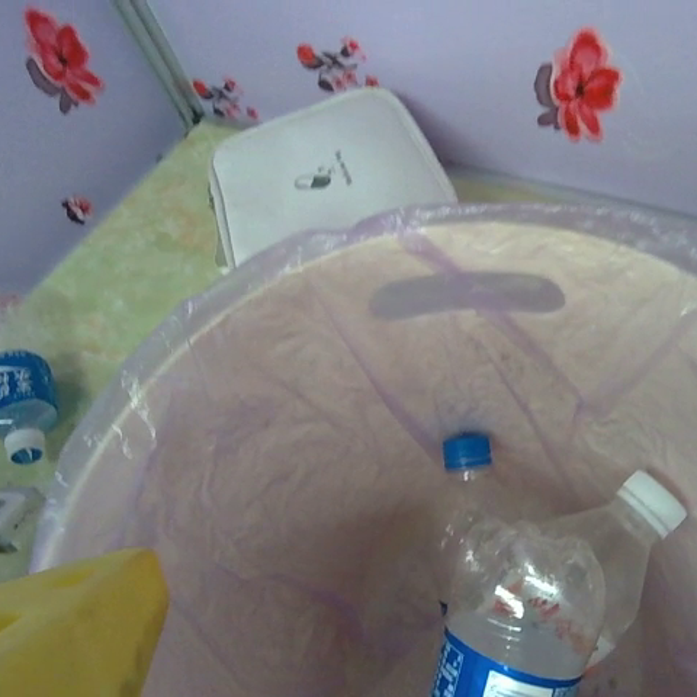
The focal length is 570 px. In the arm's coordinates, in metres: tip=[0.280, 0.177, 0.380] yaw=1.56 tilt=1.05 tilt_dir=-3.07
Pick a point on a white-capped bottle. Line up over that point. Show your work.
White-capped bottle: pixel (643, 516)
Where the gripper would land: (498, 664)
Offset right in the picture ~ 0.076 m
Offset up in the picture ~ 0.069 m
Picture right, in the arm's axes = (cos(yaw), sin(yaw)) = (cos(1.56), sin(1.56)) = (0.011, 1.000)
Picture up, in the arm's axes = (-sin(yaw), cos(yaw)) = (-1.000, 0.011)
Move = offset right * picture right + offset up * picture up = 0.076 * (0.011, 1.000) + 0.069 * (-1.000, 0.011) = (-0.068, 0.077) m
New position = tip + move = (0.280, 0.177) + (-0.068, 0.077) = (0.212, 0.254) m
Length of the move = sqrt((-0.068)**2 + 0.077**2) = 0.103 m
Lined up already (within 0.02 m)? 0.103 >= 0.02, so no
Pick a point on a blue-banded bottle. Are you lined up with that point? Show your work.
Blue-banded bottle: pixel (520, 617)
Where the gripper would land: (498, 664)
Offset right in the picture ~ 0.010 m
Offset up in the picture ~ 0.018 m
Picture right, in the arm's axes = (cos(yaw), sin(yaw)) = (cos(1.56), sin(1.56)) = (0.011, 1.000)
Picture up, in the arm's axes = (-sin(yaw), cos(yaw)) = (-1.000, 0.011)
Move = offset right * picture right + offset up * picture up = 0.010 * (0.011, 1.000) + 0.018 * (-1.000, 0.011) = (-0.018, 0.010) m
New position = tip + move = (0.280, 0.177) + (-0.018, 0.010) = (0.262, 0.187) m
Length of the move = sqrt((-0.018)**2 + 0.010**2) = 0.021 m
Lined up (within 0.02 m)? 0.021 >= 0.02, so no
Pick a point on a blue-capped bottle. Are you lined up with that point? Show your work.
Blue-capped bottle: pixel (466, 453)
Where the gripper would land: (498, 664)
Offset right in the picture ~ -0.014 m
Offset up in the picture ~ 0.125 m
Picture right, in the arm's axes = (cos(yaw), sin(yaw)) = (cos(1.56), sin(1.56)) = (0.011, 1.000)
Picture up, in the arm's axes = (-sin(yaw), cos(yaw)) = (-1.000, 0.011)
Move = offset right * picture right + offset up * picture up = -0.014 * (0.011, 1.000) + 0.125 * (-1.000, 0.011) = (-0.125, -0.013) m
New position = tip + move = (0.280, 0.177) + (-0.125, -0.013) = (0.155, 0.164) m
Length of the move = sqrt((-0.125)**2 + (-0.013)**2) = 0.126 m
Lined up (within 0.02 m)? 0.126 >= 0.02, so no
